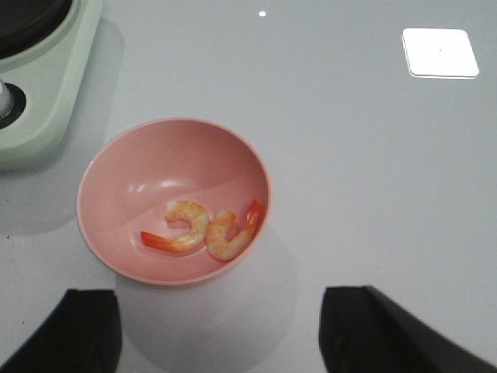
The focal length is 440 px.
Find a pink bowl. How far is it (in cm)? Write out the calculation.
Location: (166, 159)
Opposite edges: (157, 284), (190, 119)
Size in the image = sqrt((190 - 157)**2 + (284 - 119)**2) = 168 px
True size ~ 12.6 cm
Distance from the camera = focal length * true size / size in the image = 440 * 12.6 / 168 = 33.0 cm
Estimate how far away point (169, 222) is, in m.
0.346
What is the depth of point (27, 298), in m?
0.329
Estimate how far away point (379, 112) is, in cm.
40.9
